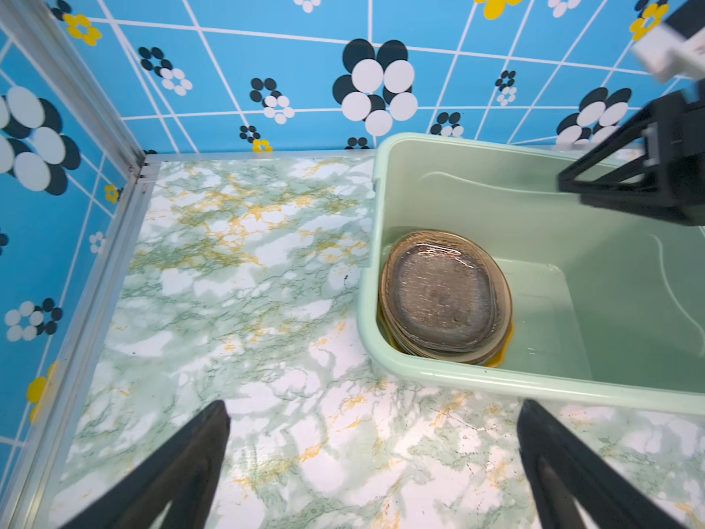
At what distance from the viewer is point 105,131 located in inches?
19.85

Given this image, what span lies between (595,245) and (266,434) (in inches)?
19.87

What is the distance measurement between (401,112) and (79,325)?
61.5 cm

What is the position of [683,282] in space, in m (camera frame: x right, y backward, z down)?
(0.354, -0.299, 0.018)

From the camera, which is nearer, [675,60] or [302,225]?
[675,60]

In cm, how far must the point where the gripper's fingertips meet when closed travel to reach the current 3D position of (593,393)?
21.3

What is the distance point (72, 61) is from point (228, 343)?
0.435 m

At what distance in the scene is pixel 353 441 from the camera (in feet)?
1.192

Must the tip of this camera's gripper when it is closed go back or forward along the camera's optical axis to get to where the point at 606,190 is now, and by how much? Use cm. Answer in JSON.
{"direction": "forward", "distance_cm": 11.5}

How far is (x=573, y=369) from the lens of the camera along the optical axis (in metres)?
0.411

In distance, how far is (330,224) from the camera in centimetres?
51.2

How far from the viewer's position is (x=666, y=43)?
0.193 metres

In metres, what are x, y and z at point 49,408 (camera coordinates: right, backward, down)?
(-0.358, -0.379, 0.159)

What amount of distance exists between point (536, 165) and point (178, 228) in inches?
20.95

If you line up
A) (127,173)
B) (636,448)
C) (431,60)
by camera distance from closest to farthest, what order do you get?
(636,448) < (431,60) < (127,173)

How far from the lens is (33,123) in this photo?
39.8 centimetres

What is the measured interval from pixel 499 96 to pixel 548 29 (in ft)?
0.395

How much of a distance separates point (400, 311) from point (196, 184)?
1.386 feet

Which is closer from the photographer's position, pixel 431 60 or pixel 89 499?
pixel 89 499

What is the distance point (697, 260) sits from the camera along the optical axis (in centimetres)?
28.9

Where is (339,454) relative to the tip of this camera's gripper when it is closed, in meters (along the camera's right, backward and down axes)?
(-0.019, -0.260, 0.161)

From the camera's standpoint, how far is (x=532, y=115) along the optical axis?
2.038 ft

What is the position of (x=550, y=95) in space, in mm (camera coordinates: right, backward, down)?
(417, -585, -333)

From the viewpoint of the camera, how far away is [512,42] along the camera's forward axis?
49.4 centimetres

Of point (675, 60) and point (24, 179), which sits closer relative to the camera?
point (675, 60)

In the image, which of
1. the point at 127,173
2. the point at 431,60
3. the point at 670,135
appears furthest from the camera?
the point at 127,173

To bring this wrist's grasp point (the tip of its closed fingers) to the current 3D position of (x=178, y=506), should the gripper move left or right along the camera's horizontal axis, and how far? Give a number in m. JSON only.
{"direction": "left", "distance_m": 0.051}
